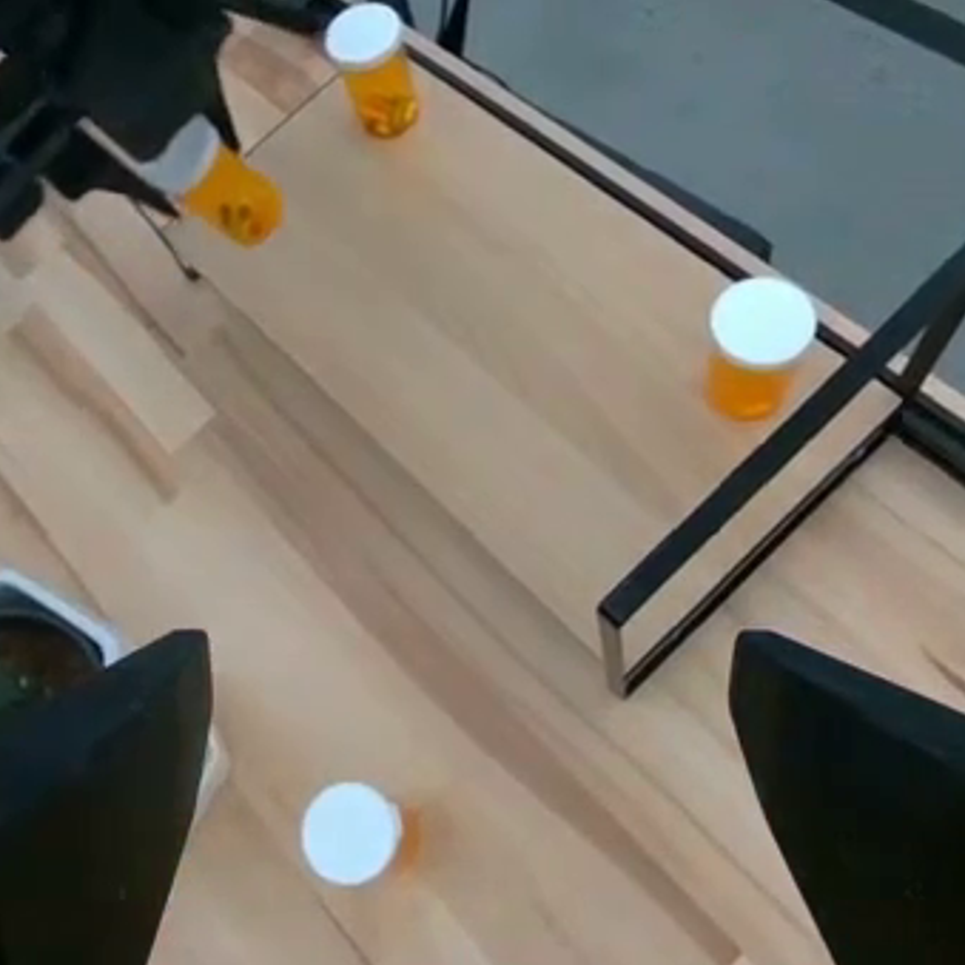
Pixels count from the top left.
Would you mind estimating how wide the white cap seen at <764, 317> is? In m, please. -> 0.045
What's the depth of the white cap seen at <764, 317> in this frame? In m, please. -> 0.410
